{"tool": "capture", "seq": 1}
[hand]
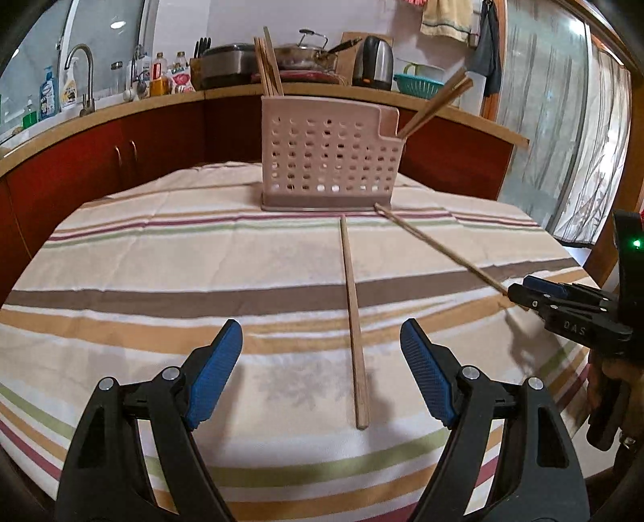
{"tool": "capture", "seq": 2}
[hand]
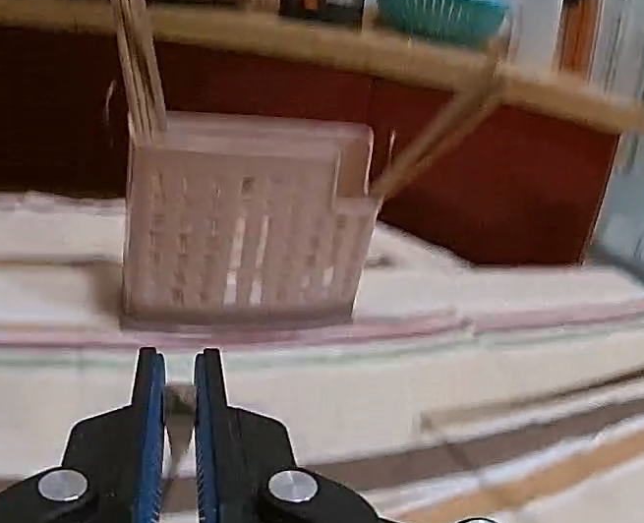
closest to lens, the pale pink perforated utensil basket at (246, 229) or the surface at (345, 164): the pale pink perforated utensil basket at (246, 229)
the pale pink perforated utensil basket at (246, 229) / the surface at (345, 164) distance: 0.110 meters
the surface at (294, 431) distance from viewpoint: 0.373 meters
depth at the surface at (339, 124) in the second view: 0.855 meters
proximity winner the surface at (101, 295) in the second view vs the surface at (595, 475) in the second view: the surface at (595, 475) in the second view
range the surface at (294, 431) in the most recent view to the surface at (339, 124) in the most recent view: 0.570 meters
